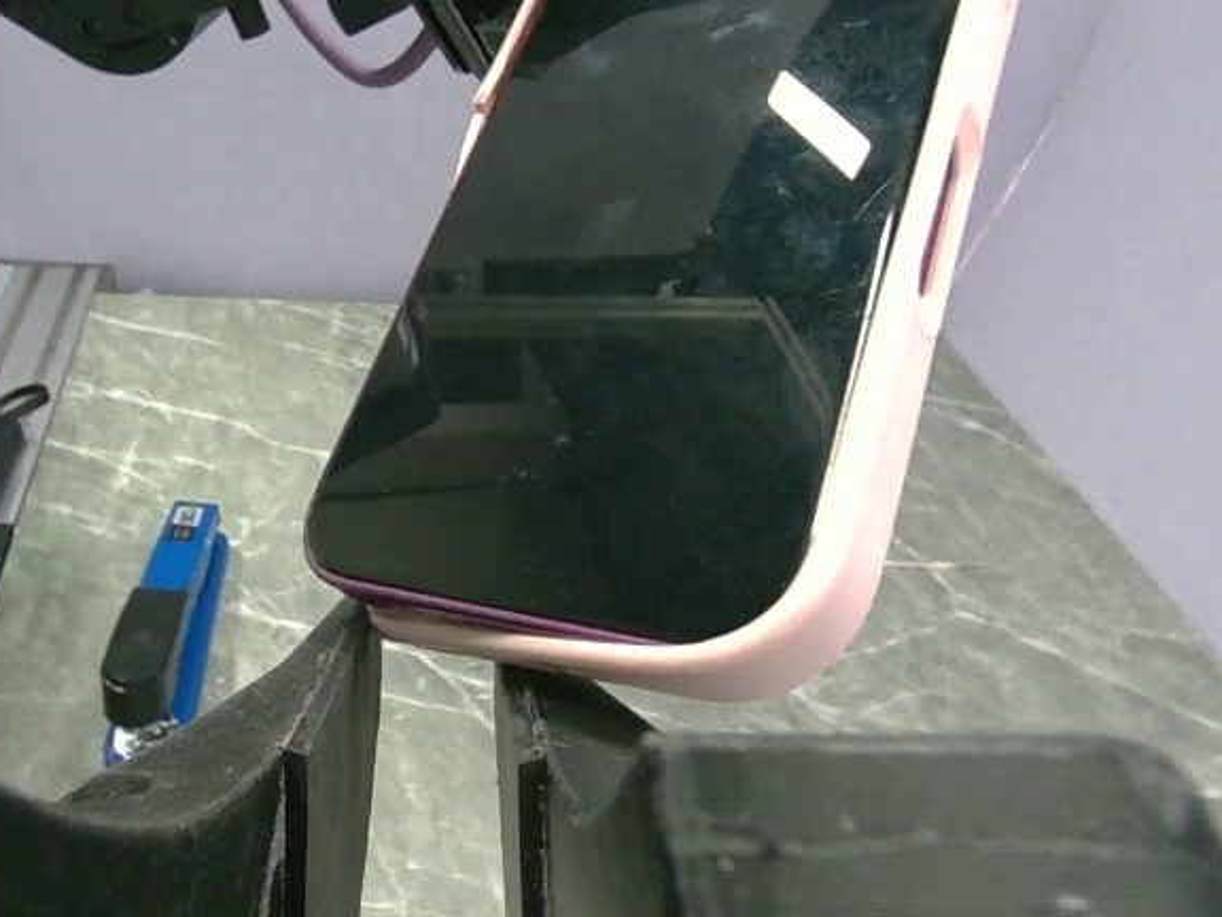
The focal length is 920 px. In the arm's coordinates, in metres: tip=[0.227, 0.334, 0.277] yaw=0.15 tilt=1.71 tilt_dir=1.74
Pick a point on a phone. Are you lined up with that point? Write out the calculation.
Phone: pixel (609, 493)
Spot straight below the gripper: (443, 621)
Gap right in the image ≈ 0.012 m
Gap up in the image ≈ -0.028 m (measured parallel to the ground, though from here the point appears above the landing spot)
Image right, in the arm's axes = (cos(yaw), sin(yaw)) = (cos(0.15), sin(0.15)) = (0.989, 0.149)
Image up, in the arm's axes = (-sin(yaw), cos(yaw)) = (-0.149, 0.989)
Move = gap right * image right + gap up * image up = 0.012 * (0.989, 0.149) + (-0.028) * (-0.149, 0.989) = (0.016, -0.026) m
Goal = tip + move = (0.227, 0.334) + (0.016, -0.026) = (0.243, 0.308) m
Distance to move = sqrt(0.016^2 + (-0.026)^2) = 0.031 m
Lined up (within 0.02 m)? 0.031 >= 0.02, so no
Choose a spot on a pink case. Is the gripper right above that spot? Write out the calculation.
Pink case: pixel (752, 663)
Spot straight below the gripper: (443, 621)
Gap right in the image ≈ 0.023 m
Gap up in the image ≈ -0.048 m
Image right, in the arm's axes = (cos(yaw), sin(yaw)) = (cos(0.15), sin(0.15)) = (0.989, 0.149)
Image up, in the arm's axes = (-sin(yaw), cos(yaw)) = (-0.149, 0.989)
Move = gap right * image right + gap up * image up = 0.023 * (0.989, 0.149) + (-0.048) * (-0.149, 0.989) = (0.030, -0.044) m
Goal = tip + move = (0.227, 0.334) + (0.030, -0.044) = (0.257, 0.290) m
Distance to move = sqrt(0.030^2 + (-0.044)^2) = 0.053 m
Lined up (within 0.02 m)? 0.053 >= 0.02, so no
